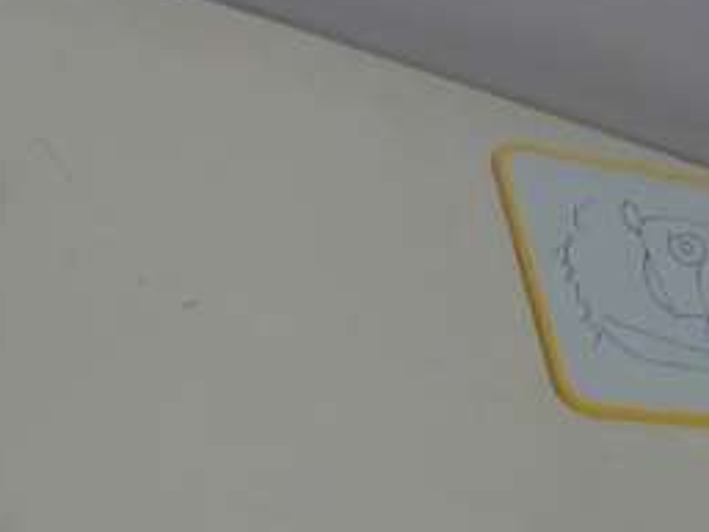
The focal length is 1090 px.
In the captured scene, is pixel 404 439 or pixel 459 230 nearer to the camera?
pixel 404 439

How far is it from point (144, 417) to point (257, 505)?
0.224 feet

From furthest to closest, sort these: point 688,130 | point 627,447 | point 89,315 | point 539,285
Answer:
1. point 688,130
2. point 539,285
3. point 627,447
4. point 89,315

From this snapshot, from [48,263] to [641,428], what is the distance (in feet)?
1.10

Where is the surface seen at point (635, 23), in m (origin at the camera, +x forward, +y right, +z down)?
(0.749, 0.186, -0.157)

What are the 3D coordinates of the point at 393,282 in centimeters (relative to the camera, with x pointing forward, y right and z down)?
(62.0, 2.2, 1.1)

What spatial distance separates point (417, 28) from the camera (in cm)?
76.1

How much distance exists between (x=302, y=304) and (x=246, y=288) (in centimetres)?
3.1

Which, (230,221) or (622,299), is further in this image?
(622,299)

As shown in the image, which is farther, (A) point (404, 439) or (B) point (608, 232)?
(B) point (608, 232)

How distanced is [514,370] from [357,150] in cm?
17.3

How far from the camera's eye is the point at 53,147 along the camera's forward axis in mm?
602

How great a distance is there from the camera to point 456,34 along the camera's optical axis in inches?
29.97

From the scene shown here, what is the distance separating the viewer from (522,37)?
760mm

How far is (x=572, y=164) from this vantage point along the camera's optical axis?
75.0cm

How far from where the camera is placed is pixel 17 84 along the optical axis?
0.62 m

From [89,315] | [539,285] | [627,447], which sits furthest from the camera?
[539,285]

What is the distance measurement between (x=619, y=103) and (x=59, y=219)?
416 millimetres

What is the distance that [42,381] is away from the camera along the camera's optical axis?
50.1 cm

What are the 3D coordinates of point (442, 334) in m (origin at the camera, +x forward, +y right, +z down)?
(0.607, 0.049, 0.040)

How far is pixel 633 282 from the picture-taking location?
691 mm

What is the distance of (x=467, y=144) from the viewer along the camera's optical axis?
2.381ft

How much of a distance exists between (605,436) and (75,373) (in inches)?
11.38
